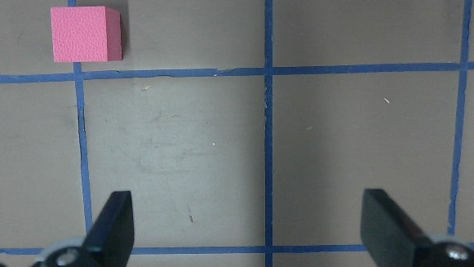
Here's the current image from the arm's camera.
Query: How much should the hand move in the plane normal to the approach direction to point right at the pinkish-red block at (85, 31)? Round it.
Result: In the gripper frame, pointing the fingers straight at the pinkish-red block at (85, 31) calls for a shift of 16 cm left and 6 cm up.
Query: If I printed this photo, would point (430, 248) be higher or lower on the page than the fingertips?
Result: Point (430, 248) is lower in the photo.
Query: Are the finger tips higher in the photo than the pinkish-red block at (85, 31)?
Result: No.
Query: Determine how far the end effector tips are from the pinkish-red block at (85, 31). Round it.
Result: The fingertips are 32 cm from the pinkish-red block at (85, 31).
